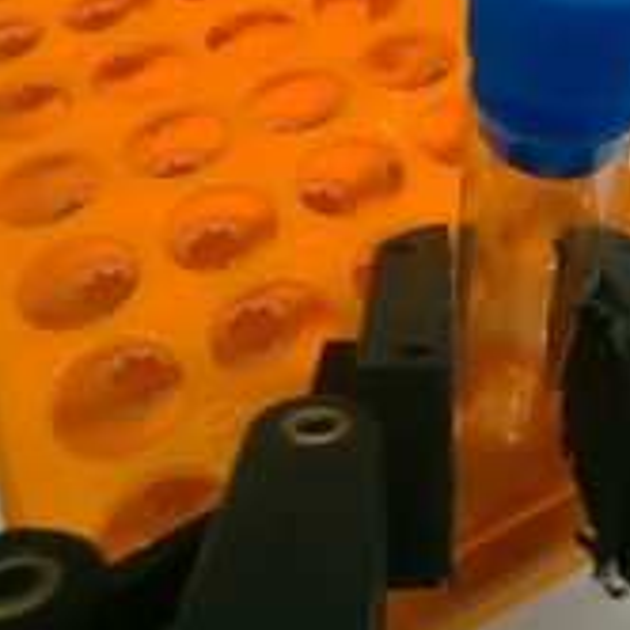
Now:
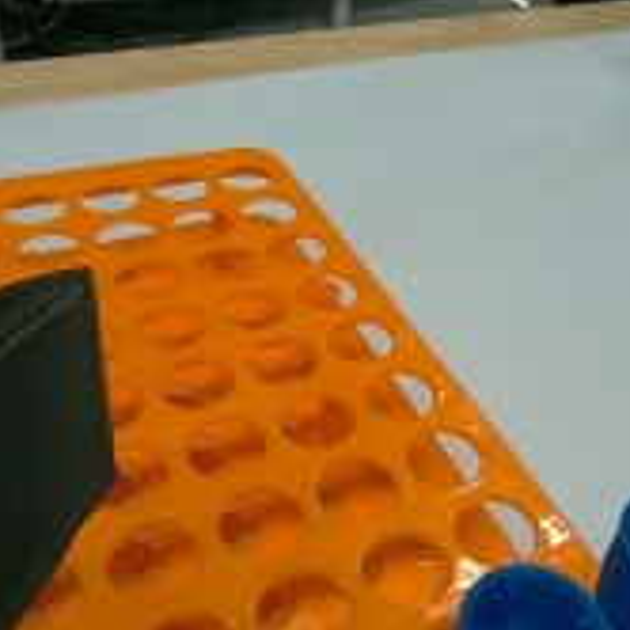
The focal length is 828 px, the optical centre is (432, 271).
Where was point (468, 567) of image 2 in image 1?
hidden
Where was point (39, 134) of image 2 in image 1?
out of view
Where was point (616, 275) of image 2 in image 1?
out of view
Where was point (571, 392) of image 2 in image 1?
out of view
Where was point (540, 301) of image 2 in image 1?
out of view
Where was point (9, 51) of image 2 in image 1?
out of view
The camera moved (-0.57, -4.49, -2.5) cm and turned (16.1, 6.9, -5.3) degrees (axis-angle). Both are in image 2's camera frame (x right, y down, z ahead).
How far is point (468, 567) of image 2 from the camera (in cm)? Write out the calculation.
Same point in image 1: hidden, so can't triangulate
Depth: about 17.1 cm
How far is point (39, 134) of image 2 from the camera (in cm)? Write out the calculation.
Same point in image 1: out of view, so can't triangulate
Depth: about 37.9 cm
